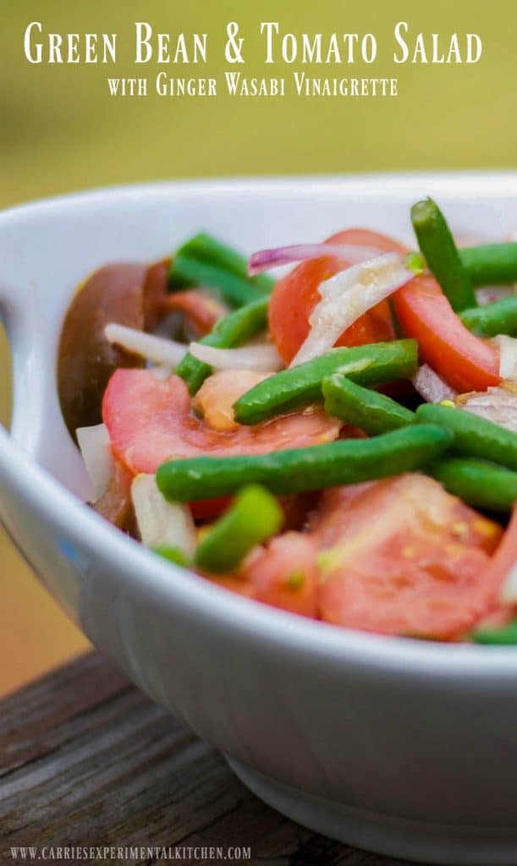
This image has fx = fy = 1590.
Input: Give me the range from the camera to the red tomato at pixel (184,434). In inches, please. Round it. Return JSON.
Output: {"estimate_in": 12}
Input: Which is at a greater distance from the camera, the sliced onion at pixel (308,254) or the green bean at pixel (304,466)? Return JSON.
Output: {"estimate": "sliced onion"}
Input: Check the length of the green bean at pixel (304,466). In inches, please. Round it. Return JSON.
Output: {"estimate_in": 2}
